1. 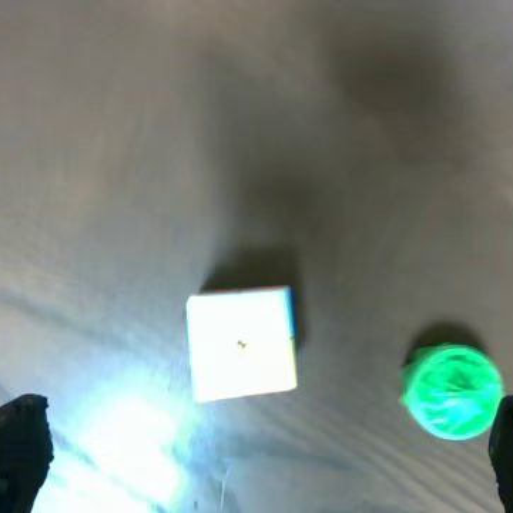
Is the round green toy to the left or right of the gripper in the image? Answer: Right.
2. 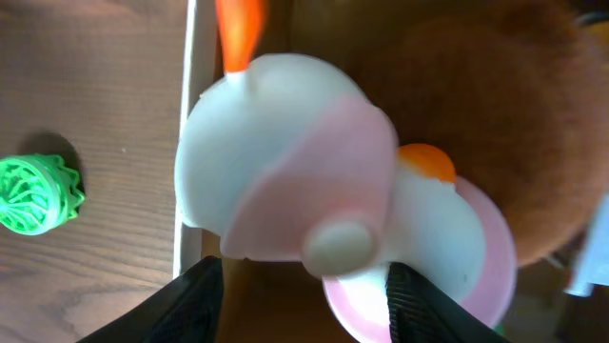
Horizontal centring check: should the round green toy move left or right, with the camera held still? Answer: Right.
